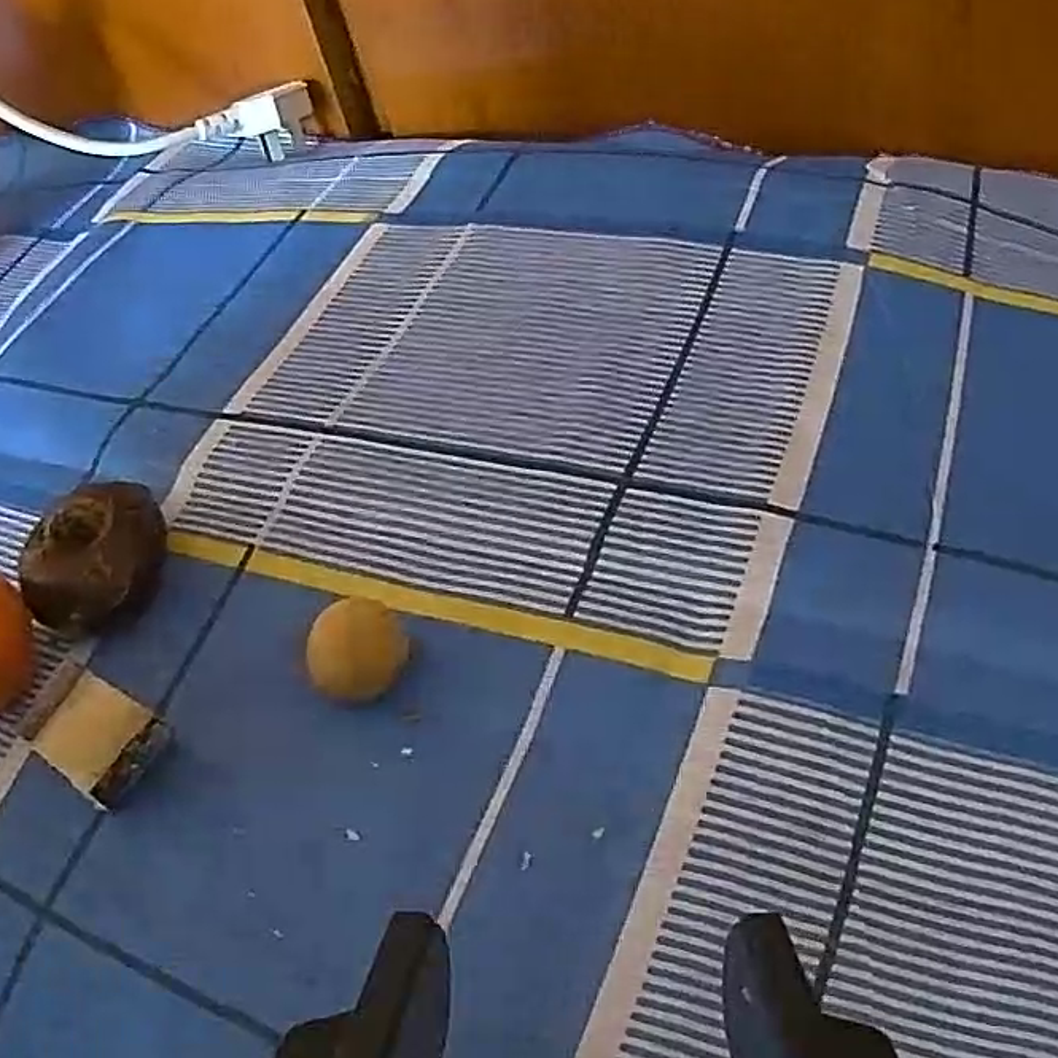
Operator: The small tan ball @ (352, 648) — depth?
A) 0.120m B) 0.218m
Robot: B)
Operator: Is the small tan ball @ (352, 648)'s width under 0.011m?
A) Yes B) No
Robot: B)
